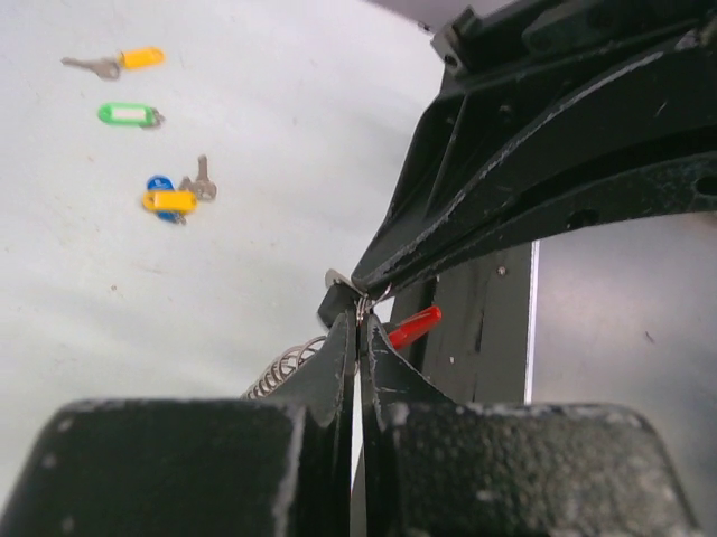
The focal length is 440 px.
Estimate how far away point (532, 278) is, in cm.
52.8
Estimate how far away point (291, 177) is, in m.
0.48
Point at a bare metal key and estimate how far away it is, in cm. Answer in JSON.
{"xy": [105, 67], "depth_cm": 45.5}
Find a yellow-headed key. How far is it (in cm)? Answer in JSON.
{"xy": [158, 200], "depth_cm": 40.9}
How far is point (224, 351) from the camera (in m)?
0.38
